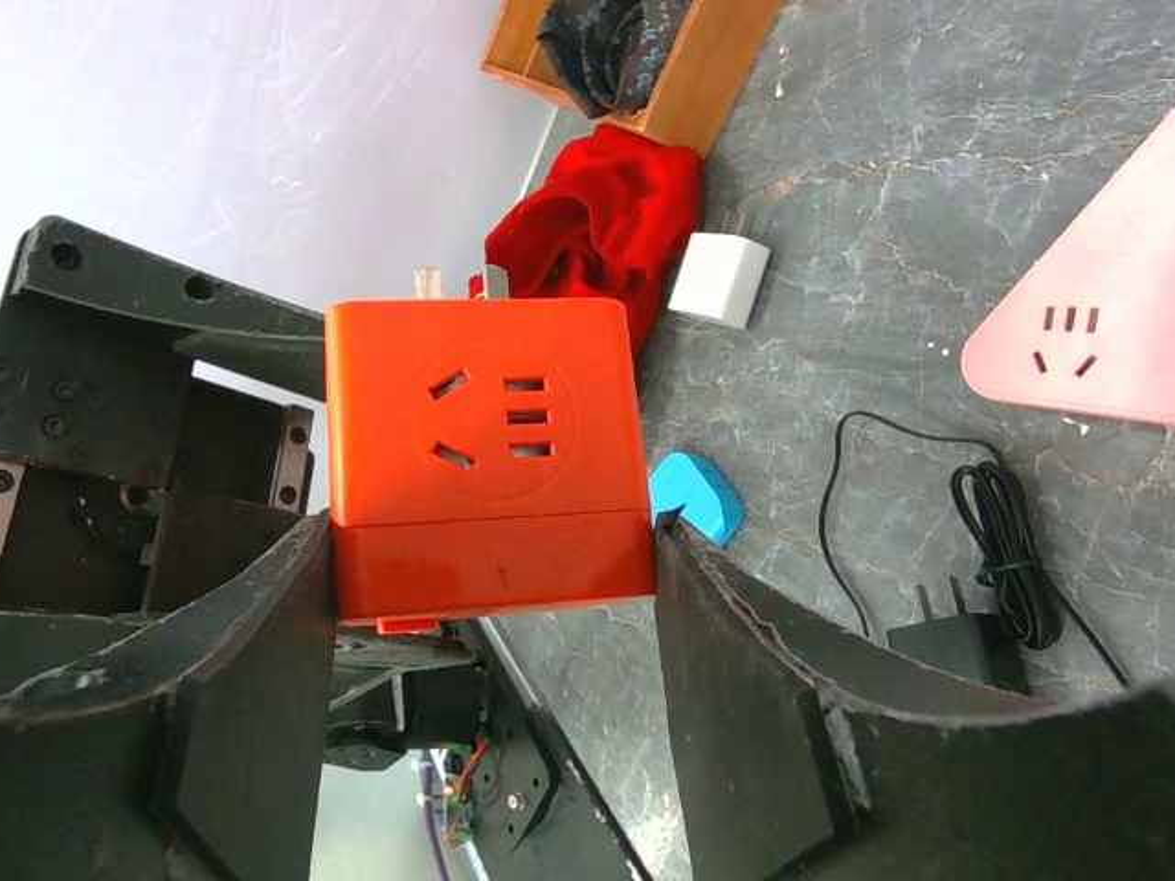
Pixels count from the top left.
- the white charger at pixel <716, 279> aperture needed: 4.1 cm
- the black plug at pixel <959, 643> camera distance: 26.9 cm
